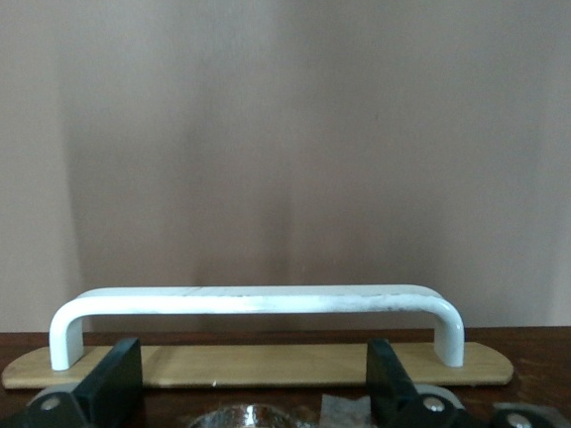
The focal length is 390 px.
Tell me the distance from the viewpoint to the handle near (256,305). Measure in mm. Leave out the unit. 171
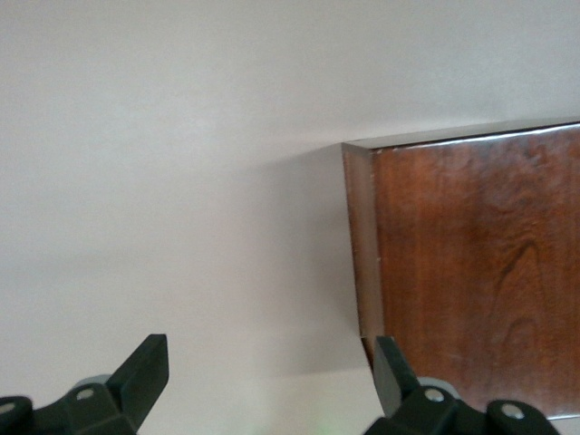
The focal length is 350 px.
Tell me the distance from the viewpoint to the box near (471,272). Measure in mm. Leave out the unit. 370
